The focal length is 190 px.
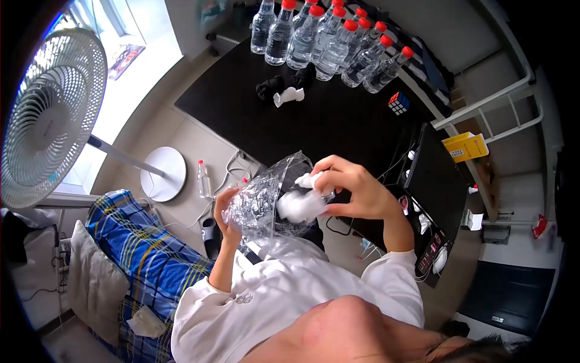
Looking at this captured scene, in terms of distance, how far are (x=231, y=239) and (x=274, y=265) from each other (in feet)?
0.642

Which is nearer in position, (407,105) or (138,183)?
(407,105)

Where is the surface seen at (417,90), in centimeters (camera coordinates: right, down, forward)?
(103.7, -80.0, 100.9)

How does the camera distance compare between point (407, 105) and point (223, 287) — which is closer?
point (223, 287)

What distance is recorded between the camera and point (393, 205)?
0.264 metres

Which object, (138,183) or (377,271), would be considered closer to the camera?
(377,271)

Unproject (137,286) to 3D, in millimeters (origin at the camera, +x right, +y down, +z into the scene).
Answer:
(-632, 400, 531)

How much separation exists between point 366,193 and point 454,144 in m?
0.642

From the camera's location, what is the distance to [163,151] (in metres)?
0.990

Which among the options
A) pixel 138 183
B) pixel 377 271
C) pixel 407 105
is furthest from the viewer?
pixel 138 183

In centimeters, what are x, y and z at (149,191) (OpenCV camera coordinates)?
(-89.2, -1.4, 99.0)

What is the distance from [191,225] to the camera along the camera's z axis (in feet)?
3.474

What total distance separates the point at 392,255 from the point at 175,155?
1222mm

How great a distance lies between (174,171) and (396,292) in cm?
121.4

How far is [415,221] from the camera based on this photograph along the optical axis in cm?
52.7

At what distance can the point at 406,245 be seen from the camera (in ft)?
1.148

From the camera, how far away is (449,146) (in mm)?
514

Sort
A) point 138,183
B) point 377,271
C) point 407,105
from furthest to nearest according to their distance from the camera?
1. point 138,183
2. point 407,105
3. point 377,271

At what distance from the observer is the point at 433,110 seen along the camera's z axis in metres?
1.093

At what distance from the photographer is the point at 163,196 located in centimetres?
100.7

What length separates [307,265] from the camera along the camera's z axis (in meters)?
0.522

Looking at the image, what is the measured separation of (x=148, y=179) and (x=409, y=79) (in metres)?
1.984

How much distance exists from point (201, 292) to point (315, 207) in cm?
37.5
